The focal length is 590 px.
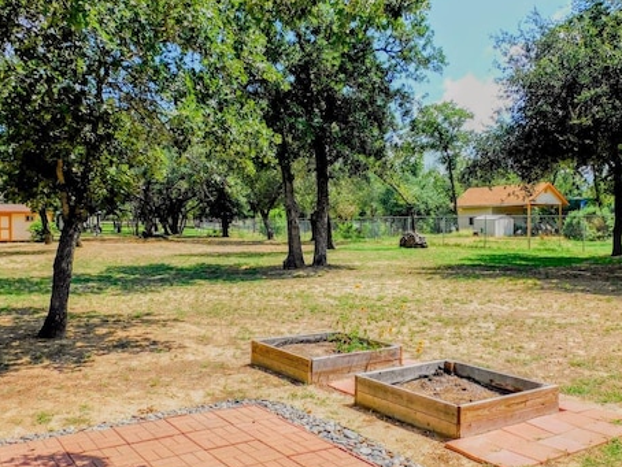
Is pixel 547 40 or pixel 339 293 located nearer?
pixel 339 293

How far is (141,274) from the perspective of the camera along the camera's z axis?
17392 millimetres

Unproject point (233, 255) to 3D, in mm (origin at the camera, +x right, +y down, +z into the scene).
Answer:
(-3369, 958, 25559)

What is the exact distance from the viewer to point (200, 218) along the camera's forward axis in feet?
174

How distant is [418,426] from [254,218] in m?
46.2

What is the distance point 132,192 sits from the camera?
28.4 ft

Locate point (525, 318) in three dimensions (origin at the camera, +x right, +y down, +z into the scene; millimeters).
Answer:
(3529, 1401, 9714)

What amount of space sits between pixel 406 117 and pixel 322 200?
390cm

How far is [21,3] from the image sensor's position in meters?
7.02

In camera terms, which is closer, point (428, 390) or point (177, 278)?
point (428, 390)

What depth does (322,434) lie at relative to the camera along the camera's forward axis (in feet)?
15.0

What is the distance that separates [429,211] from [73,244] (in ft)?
173

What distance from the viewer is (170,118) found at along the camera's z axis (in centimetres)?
824

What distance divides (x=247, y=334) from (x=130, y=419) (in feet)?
11.8

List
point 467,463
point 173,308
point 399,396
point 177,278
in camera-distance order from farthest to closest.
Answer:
point 177,278
point 173,308
point 399,396
point 467,463

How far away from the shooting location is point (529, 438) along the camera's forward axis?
14.6ft

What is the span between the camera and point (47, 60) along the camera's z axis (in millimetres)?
7282

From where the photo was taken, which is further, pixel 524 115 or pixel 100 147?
pixel 524 115

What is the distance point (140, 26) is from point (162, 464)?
17.5 ft

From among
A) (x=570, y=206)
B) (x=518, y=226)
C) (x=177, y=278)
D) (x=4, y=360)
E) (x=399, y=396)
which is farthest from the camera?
(x=570, y=206)

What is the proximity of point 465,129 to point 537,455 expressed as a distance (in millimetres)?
40395

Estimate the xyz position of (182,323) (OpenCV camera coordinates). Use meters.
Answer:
(-2.08, 1.47, 9.51)

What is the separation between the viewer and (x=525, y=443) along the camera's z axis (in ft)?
14.3
